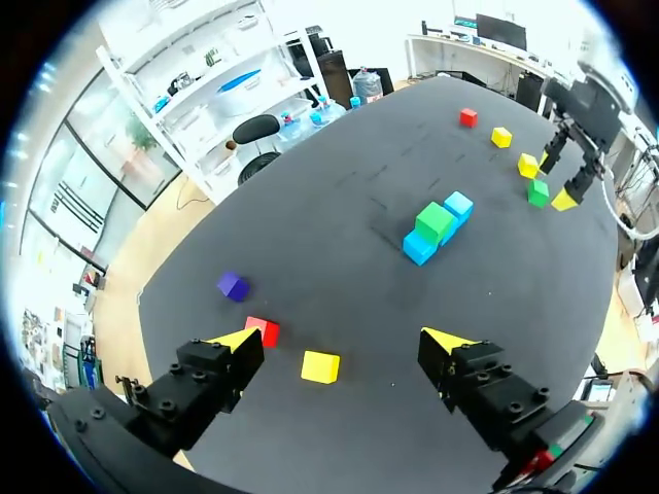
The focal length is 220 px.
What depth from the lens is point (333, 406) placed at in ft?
0.64

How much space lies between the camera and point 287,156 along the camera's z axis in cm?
41.4

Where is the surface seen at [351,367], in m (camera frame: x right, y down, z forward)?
(0.013, 0.126, 0.211)

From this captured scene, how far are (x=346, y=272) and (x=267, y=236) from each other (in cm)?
14.3

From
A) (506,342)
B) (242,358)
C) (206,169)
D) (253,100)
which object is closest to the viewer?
(242,358)

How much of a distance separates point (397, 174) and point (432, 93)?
38.9 cm

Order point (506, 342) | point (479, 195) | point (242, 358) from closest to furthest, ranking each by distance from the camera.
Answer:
point (242, 358) < point (506, 342) < point (479, 195)

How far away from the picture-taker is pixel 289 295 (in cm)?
26.9

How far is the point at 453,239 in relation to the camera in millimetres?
250

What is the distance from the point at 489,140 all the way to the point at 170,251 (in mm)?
2284

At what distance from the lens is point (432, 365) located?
0.08 m

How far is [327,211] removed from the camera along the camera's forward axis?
319 millimetres

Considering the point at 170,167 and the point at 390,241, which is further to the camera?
the point at 170,167

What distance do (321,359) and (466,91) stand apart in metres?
0.77

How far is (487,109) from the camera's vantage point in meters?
0.38

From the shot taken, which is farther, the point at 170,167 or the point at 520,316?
the point at 170,167

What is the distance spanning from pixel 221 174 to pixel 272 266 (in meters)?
1.34

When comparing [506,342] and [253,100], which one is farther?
[253,100]

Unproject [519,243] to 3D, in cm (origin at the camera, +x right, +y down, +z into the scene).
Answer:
(24.5, -1.1, 22.1)

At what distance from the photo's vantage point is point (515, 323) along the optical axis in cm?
18.1

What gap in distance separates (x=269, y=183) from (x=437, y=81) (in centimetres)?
63.2

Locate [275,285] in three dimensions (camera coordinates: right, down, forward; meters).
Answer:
(-0.087, 0.046, 0.281)

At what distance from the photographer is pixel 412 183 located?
0.31 m
